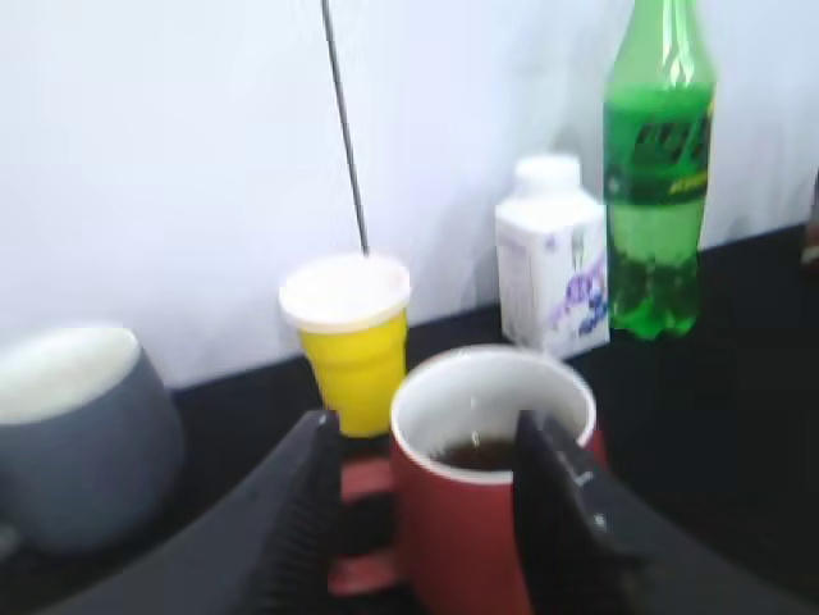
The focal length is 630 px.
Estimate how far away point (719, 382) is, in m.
0.36
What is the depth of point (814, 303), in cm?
42.5
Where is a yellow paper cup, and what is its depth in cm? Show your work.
Location: (346, 301)
Edge pixels: (312, 364), (406, 322)
Apparent span = √((406 - 312)² + (364 - 322)²) = 103 px
True span ≈ 5.6 cm
Distance from the camera = focal length · true span / apparent span = 630 · 5.6 / 103 = 34.3 cm
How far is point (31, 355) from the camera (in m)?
0.34
